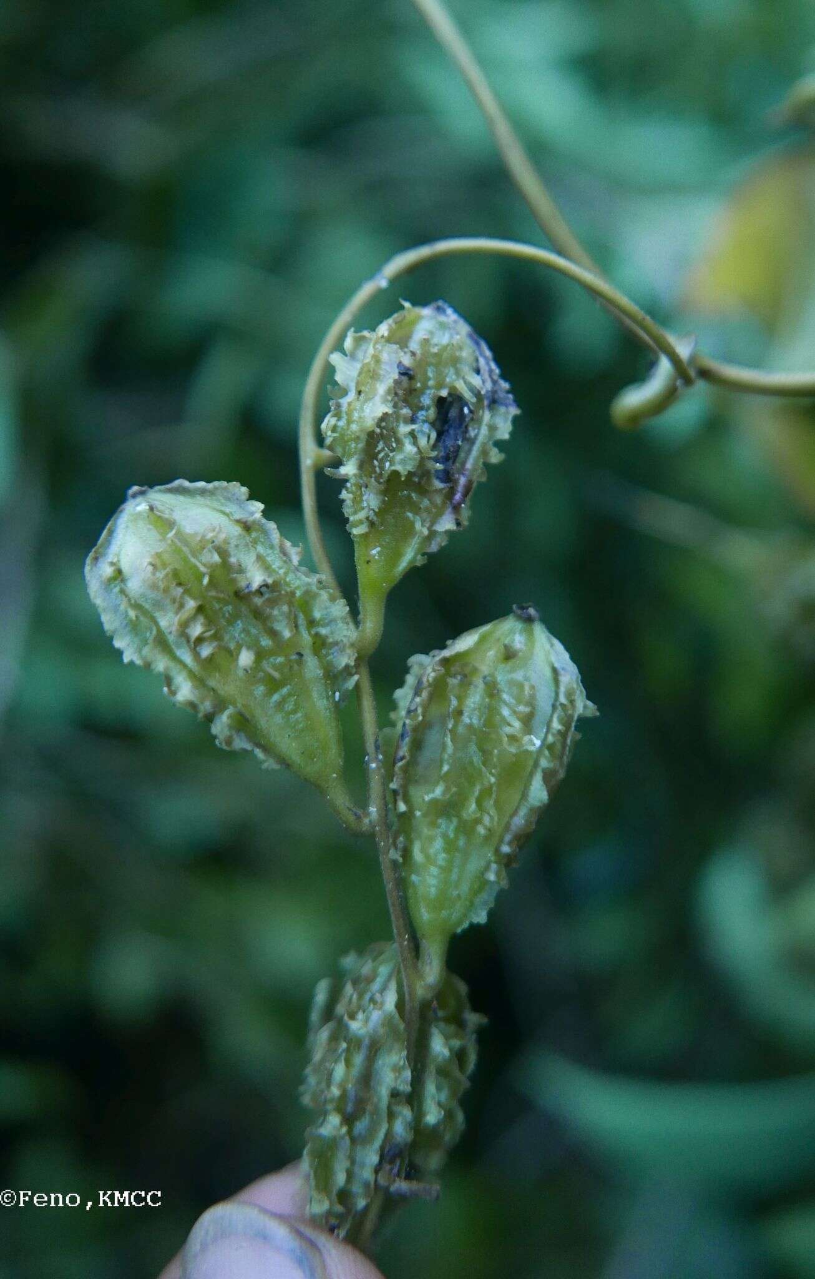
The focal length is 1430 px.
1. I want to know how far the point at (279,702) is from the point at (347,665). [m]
0.008 m.
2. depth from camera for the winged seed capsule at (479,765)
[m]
0.136 m.
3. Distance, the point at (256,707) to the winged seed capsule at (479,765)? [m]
0.022 m.
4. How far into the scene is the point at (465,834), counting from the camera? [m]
0.137 m.
